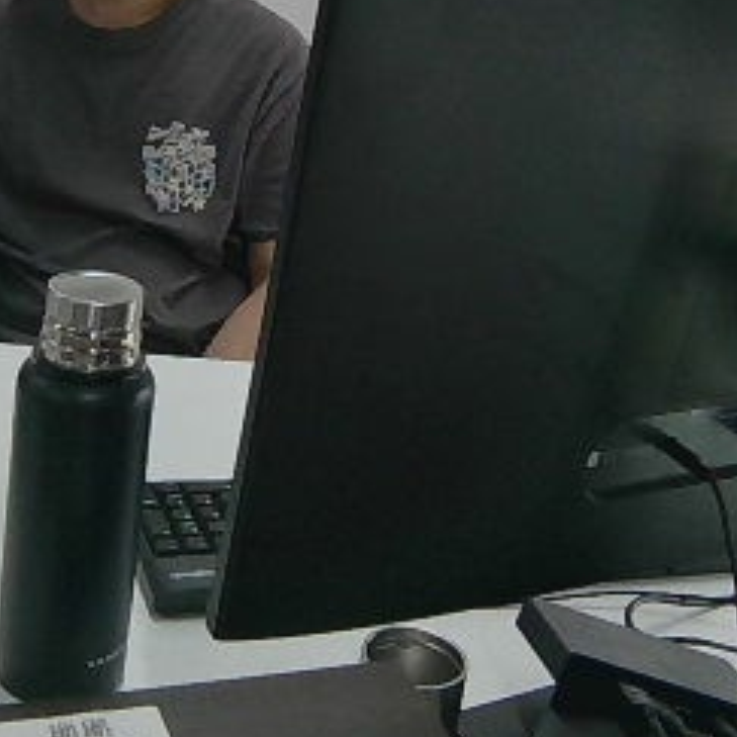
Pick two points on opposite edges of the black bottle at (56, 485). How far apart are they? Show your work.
Actual span ≈ 6.4 cm
Edge pixels: (10, 481), (137, 493)
Apparent span = √((137 − 10)² + (493 − 481)²) = 128 px
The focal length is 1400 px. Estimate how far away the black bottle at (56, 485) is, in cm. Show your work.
Distance = focal length × actual span / apparent span = 1400 × 6.4 / 128 = 70.0 cm
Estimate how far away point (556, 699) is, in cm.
73.2
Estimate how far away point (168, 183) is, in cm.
152.1
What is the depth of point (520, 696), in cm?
79.4
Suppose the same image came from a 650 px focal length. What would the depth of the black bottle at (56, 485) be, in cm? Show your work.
Distance = focal length × actual span / apparent span = 650 × 6.4 / 128 = 32.5 cm
